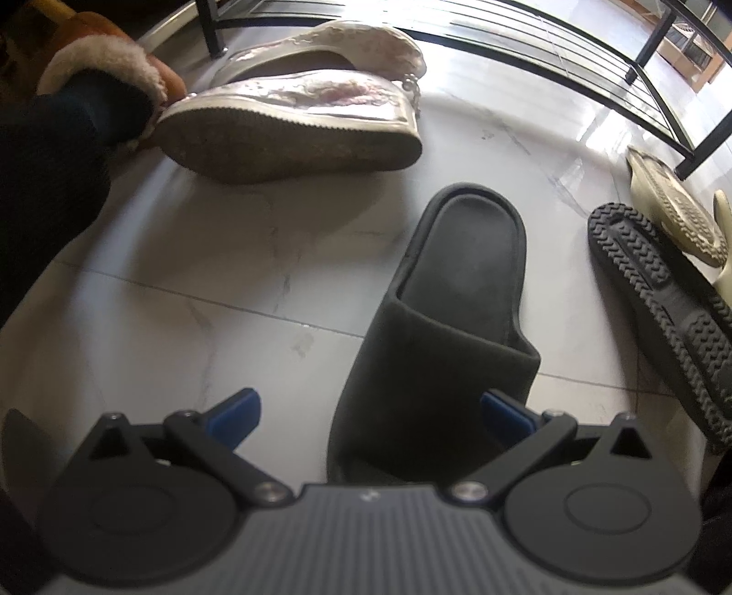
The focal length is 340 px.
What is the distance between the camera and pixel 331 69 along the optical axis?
27.3 cm

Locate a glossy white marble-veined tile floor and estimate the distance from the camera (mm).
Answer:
(220,256), 262 mm

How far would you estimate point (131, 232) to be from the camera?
26.5 centimetres

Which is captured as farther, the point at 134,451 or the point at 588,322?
the point at 588,322

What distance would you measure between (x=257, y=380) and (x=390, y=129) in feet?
0.718

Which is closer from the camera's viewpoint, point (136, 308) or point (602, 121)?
point (136, 308)

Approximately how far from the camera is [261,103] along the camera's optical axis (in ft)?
0.716

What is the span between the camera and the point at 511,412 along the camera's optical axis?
0.368 feet

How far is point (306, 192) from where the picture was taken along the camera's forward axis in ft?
0.939

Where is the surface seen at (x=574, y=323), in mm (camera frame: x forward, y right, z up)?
(267, 185, -9)

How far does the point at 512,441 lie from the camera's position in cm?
10.9

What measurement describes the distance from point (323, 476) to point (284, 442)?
0.036 meters

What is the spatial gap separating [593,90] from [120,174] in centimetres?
60.2

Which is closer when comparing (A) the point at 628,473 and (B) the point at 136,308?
(A) the point at 628,473

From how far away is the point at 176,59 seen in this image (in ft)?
1.184

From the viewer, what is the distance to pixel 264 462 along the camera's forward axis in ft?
0.711

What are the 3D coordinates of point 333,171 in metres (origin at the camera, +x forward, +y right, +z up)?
(0.288, -0.031, 0.127)

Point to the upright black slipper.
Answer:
[451,321]

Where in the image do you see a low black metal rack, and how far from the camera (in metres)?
[572, 69], 0.424 metres

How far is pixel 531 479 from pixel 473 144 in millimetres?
348
